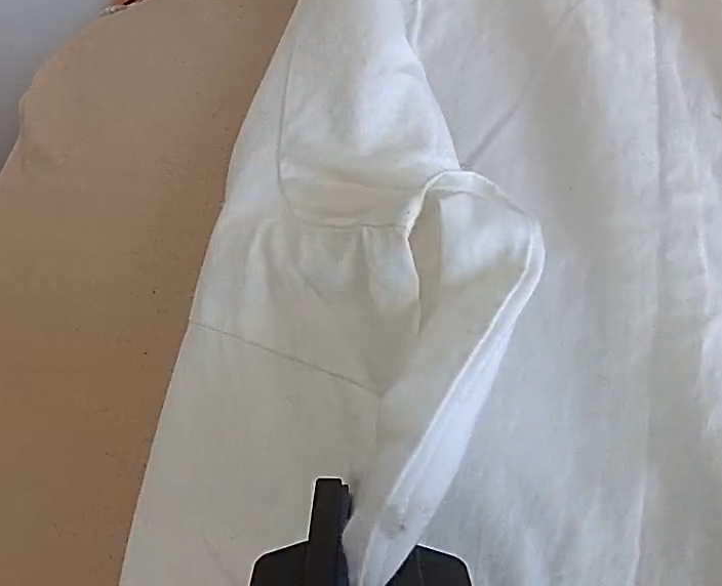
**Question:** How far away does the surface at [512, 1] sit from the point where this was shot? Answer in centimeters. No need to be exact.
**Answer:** Approximately 21 centimeters.

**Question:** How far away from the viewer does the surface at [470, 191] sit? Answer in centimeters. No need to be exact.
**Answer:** 15 centimeters or so.

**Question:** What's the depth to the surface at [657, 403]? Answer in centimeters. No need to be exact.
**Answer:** Close to 13 centimeters.

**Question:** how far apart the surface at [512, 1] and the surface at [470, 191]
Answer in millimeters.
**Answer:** Best guess: 106 millimeters.

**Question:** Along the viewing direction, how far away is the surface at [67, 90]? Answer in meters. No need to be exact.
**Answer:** Looks like 0.37 meters.

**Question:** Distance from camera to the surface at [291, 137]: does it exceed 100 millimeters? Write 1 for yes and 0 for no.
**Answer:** 1

